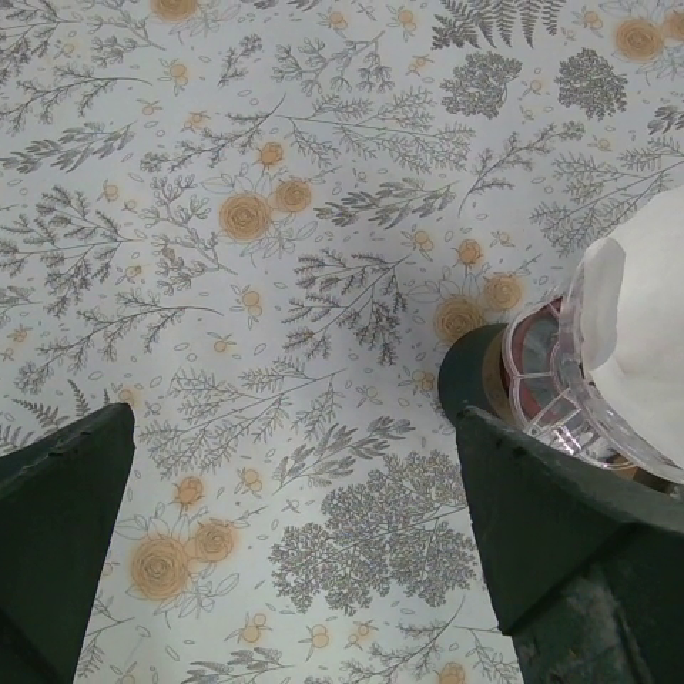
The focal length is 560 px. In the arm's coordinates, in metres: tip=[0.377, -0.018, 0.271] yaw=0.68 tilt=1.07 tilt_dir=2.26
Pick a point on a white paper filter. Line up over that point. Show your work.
White paper filter: pixel (669, 281)
Spot straight below the gripper: (296, 446)
Gap right in the image ≈ 0.144 m
Gap up in the image ≈ 0.059 m
Image right, in the arm's axes = (cos(yaw), sin(yaw)) = (cos(0.68), sin(0.68)) = (0.778, 0.629)
Image up, in the arm's axes = (-sin(yaw), cos(yaw)) = (-0.629, 0.778)
Move = gap right × image right + gap up × image up = 0.144 × (0.778, 0.629) + 0.059 × (-0.629, 0.778) = (0.075, 0.136) m
Goal = tip + move = (0.377, -0.018) + (0.075, 0.136) = (0.452, 0.118) m
Length of the move = √(0.075² + 0.136²) = 0.155 m
Lined up already (within 0.02 m)? 0.155 ≥ 0.02, so no
